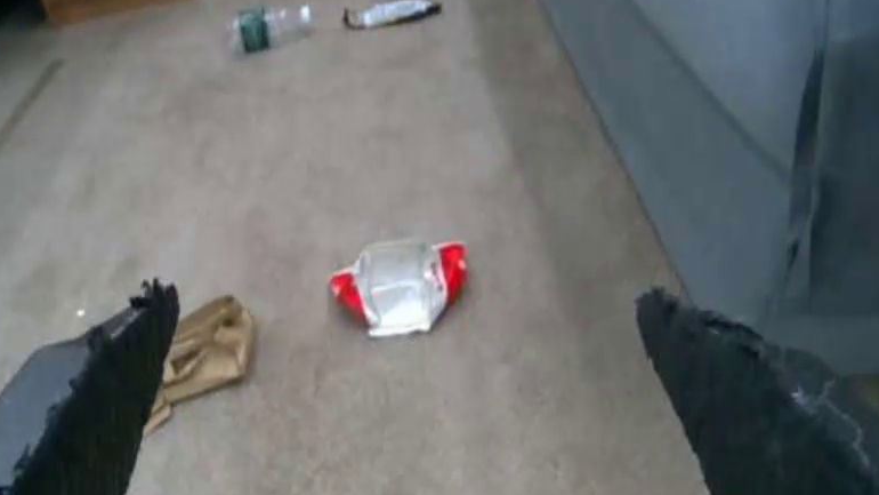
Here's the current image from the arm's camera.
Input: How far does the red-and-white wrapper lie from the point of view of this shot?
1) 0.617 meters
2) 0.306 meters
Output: 1
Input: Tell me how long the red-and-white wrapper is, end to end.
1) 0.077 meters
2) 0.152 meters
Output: 2
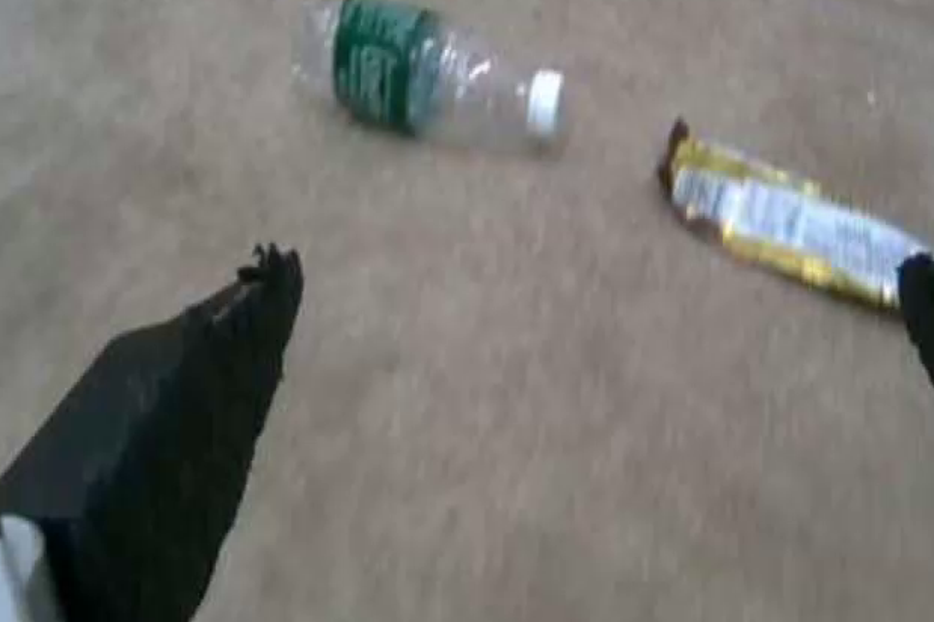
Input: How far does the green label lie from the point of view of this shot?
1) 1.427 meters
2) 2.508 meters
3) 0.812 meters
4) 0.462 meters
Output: 4
